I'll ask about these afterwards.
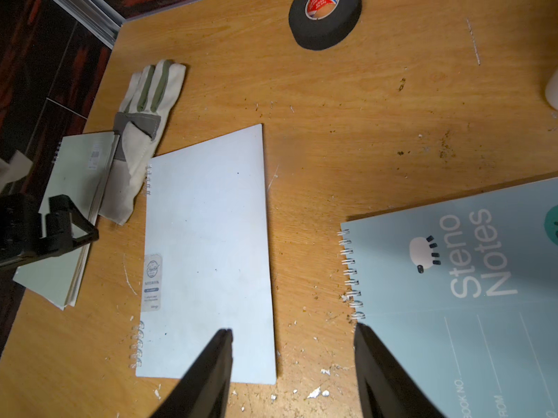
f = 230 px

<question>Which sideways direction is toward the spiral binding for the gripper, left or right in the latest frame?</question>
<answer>left</answer>
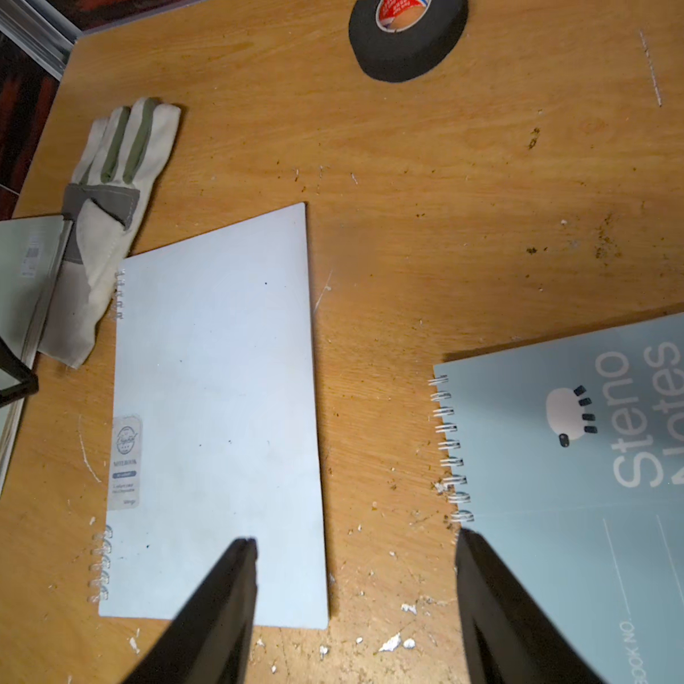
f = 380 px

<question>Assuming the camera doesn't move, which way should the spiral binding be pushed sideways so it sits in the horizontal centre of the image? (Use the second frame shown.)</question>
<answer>right</answer>
